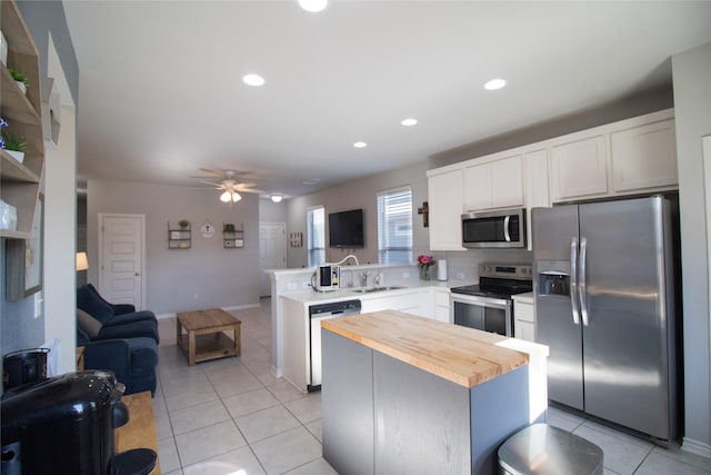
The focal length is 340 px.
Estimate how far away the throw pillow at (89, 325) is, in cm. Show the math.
Edges: (76, 310), (101, 329)
Real span ≈ 32.6 cm
Apparent span = sqrt((101 - 76)^2 + (329 - 310)^2) = 31 px
Distance = focal length * real span / apparent span = 340 * 32.6 / 31 = 357.5 cm
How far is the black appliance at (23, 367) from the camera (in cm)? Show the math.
Edges: (2, 370), (47, 369)
Real span ≈ 12.5 cm
Apparent span = sqrt((47 - 2)^2 + (370 - 369)^2) = 45 px
Distance = focal length * real span / apparent span = 340 * 12.5 / 45 = 94.4 cm
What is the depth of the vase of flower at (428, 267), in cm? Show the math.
Edges: (426, 254), (426, 280)
Real span ≈ 36.5 cm
Apparent span = 280 - 254 = 26 px
Distance = focal length * real span / apparent span = 340 * 36.5 / 26 = 477.3 cm
